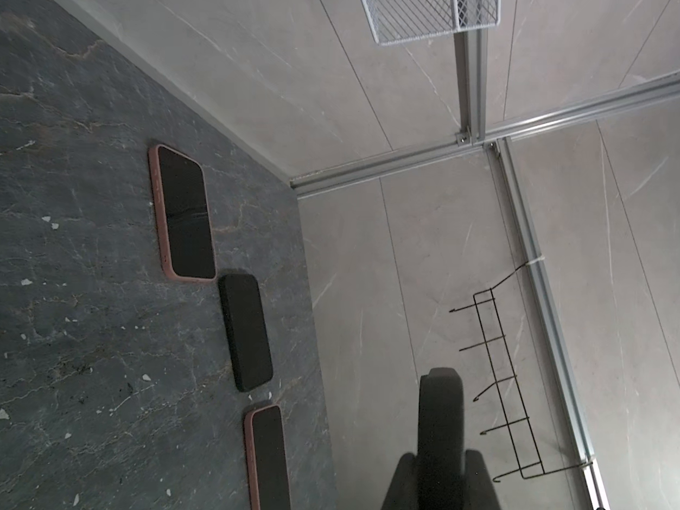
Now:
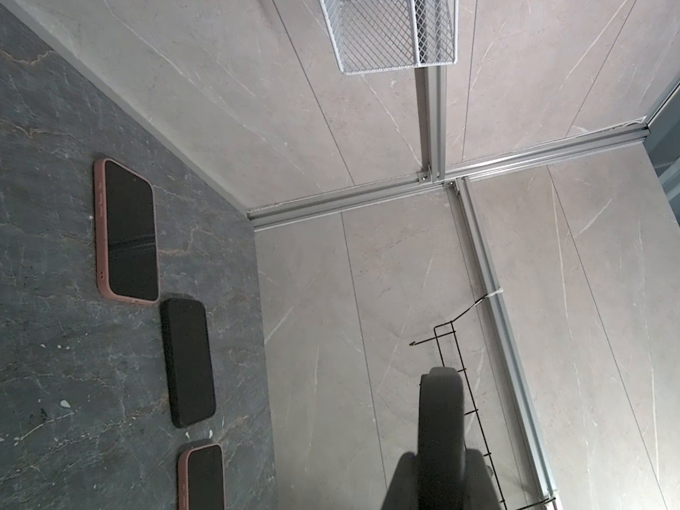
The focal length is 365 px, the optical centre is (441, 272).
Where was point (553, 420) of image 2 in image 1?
[593, 388]
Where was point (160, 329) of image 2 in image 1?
[220, 303]
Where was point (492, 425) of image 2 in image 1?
[530, 390]
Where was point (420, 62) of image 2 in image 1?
[460, 25]
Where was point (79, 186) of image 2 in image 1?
[137, 174]
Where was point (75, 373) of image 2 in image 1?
[152, 349]
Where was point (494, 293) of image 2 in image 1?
[535, 260]
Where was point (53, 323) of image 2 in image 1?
[129, 306]
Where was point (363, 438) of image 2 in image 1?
[406, 398]
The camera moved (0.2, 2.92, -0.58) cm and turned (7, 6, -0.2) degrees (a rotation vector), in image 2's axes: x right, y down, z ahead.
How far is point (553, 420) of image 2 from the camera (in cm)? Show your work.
Match in image 1: (593, 388)
Lens distortion: small, but non-square pixels can throw off triangulation
Depth ≈ 73.2 cm
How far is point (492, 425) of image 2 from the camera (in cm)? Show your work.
Match in image 1: (530, 390)
Lens distortion: small, but non-square pixels can throw off triangulation
Depth ≈ 72.7 cm
